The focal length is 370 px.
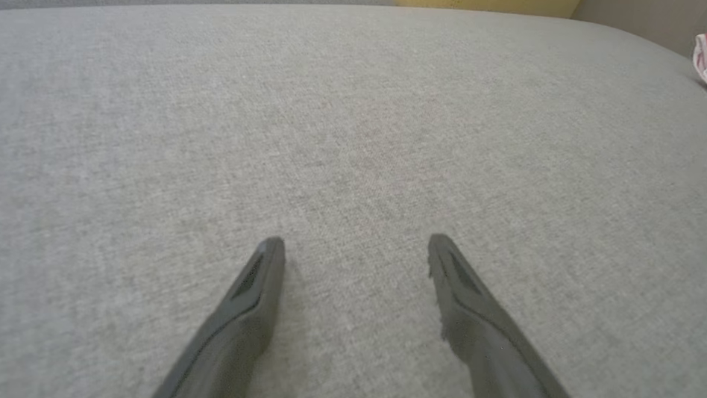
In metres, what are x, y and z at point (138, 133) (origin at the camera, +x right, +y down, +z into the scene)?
(-0.078, -0.024, 0.132)

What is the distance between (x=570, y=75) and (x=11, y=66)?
321 millimetres

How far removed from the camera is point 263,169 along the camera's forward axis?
130 millimetres

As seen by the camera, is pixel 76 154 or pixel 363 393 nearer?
pixel 363 393

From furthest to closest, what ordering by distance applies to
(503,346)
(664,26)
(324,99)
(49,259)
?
(664,26), (324,99), (49,259), (503,346)

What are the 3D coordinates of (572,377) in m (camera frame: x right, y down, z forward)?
(0.062, 0.051, 0.100)

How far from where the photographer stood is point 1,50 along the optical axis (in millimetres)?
159

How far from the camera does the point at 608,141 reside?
0.649ft

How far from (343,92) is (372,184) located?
64mm

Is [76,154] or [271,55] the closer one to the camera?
[76,154]

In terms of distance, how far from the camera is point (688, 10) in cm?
52.7

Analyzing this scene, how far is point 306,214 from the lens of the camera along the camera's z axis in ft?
0.39

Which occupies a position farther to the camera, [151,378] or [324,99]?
[324,99]

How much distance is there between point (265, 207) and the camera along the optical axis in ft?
0.39

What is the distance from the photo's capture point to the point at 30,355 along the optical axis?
0.08 meters

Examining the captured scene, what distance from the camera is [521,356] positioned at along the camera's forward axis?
0.219 ft

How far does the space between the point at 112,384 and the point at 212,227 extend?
0.154 ft

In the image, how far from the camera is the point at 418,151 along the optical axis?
155 millimetres

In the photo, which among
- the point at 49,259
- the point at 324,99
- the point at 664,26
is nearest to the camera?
the point at 49,259

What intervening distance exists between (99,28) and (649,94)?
1.205 ft

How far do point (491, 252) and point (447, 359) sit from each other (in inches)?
1.71

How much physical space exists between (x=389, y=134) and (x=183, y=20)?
149 mm

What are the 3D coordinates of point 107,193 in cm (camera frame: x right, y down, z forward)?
(-7.5, -0.2, 11.0)
